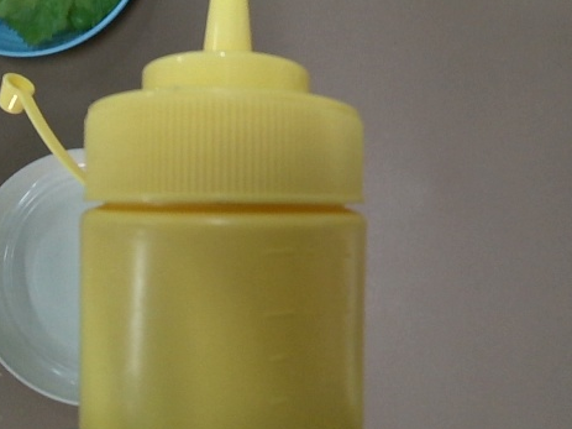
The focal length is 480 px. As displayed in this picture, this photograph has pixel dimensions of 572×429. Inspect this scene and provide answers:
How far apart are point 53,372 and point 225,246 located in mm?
366

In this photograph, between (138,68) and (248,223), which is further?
(138,68)

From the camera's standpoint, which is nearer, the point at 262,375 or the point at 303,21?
the point at 262,375

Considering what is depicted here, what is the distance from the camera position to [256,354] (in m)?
0.07

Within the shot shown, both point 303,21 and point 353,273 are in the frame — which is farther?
point 303,21

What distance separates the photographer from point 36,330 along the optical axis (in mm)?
375

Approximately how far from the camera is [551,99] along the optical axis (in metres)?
0.38

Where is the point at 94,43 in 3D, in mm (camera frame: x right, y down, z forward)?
(-151, -134, 373)

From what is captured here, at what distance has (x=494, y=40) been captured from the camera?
373mm

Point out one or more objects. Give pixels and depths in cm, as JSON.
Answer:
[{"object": "bottle", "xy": [221, 303], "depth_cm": 7.1}]

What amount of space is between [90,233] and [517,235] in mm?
370

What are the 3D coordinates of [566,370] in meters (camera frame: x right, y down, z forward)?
(0.225, 0.125, 0.385)

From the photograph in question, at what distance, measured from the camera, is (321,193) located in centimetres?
7.9

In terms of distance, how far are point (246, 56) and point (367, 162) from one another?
30.5cm

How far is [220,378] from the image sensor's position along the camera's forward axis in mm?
71

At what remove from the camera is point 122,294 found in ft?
0.24

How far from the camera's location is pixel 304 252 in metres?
0.08
